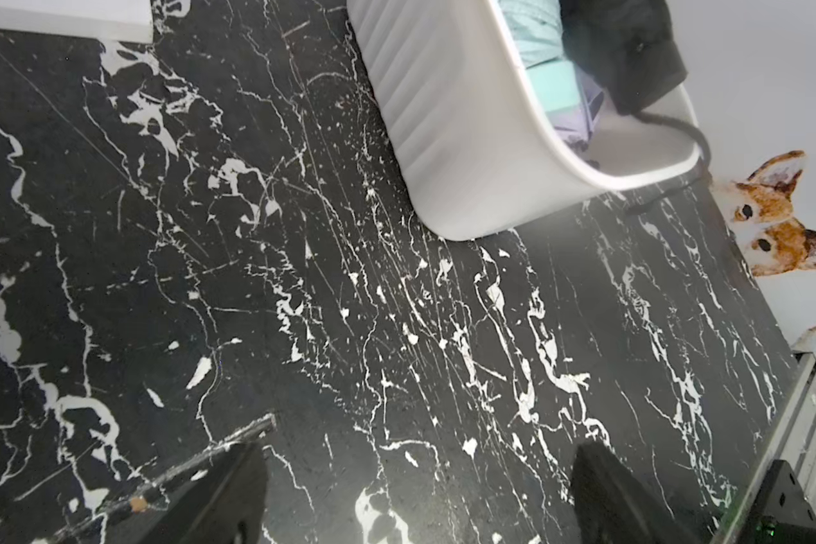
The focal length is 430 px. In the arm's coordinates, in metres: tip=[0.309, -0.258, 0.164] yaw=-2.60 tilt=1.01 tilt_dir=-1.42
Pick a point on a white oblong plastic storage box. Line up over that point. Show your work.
White oblong plastic storage box: pixel (489, 167)
Spot straight below the gripper: (265, 448)
Error right in the image ≈ 0.079 m
Error up in the image ≈ 0.128 m
Image right, in the arm's axes = (cos(yaw), sin(yaw)) = (cos(-2.60), sin(-2.60)) = (-0.857, -0.516)
Image up, in the arm's axes = (-sin(yaw), cos(yaw)) = (0.516, -0.857)
Move = error right × image right + error up × image up = 0.079 × (-0.857, -0.516) + 0.128 × (0.516, -0.857) = (-0.002, -0.150) m
Target = tip + move = (0.309, -0.258) + (-0.002, -0.150) = (0.307, -0.408) m
Distance to move = √((-0.002)² + (-0.150)²) = 0.150 m
Lined up already (within 0.02 m)? 0.150 ≥ 0.02, so no
